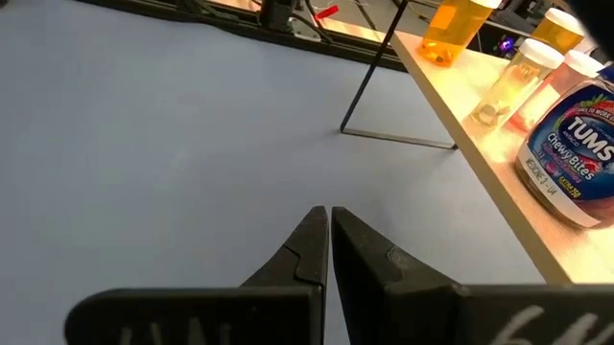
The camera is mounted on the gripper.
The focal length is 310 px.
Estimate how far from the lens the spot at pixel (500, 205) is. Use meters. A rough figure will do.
0.19 m

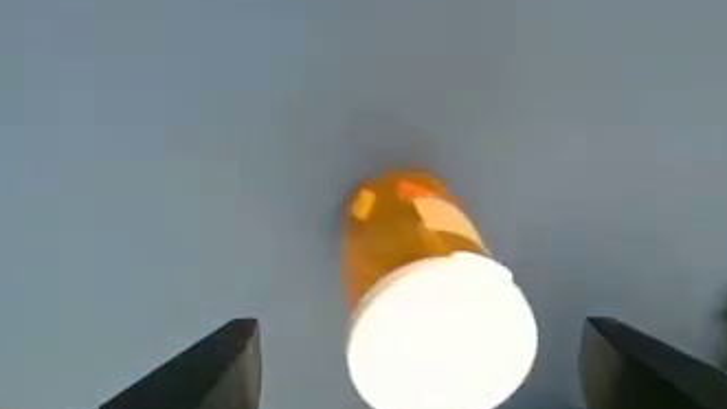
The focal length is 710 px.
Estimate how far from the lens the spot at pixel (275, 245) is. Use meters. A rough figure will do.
0.22 m

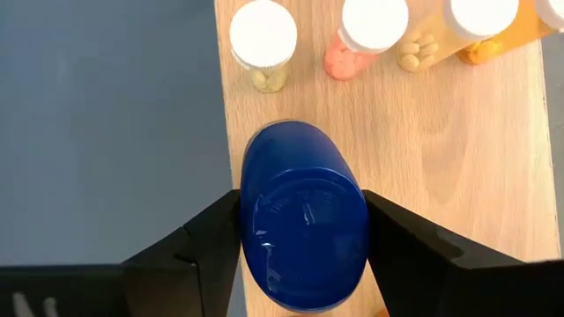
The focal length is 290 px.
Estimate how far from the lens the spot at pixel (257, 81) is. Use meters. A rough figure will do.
0.16 m

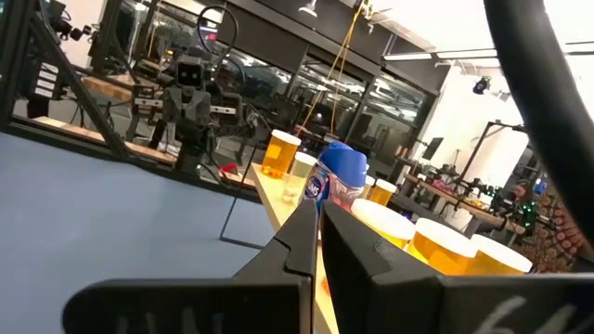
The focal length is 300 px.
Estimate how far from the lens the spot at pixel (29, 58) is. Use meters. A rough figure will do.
0.59 m

